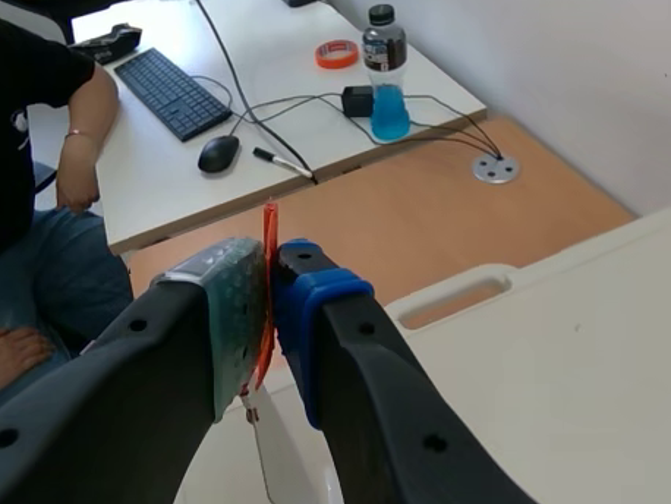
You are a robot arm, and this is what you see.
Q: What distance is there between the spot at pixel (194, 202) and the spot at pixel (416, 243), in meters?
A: 0.380
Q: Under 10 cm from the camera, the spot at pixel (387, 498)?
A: Yes
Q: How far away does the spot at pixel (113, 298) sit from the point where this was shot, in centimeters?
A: 119.5
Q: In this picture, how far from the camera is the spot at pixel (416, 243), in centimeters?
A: 84.3
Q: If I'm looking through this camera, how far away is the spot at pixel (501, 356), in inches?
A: 17.5
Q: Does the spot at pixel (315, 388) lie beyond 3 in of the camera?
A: Yes
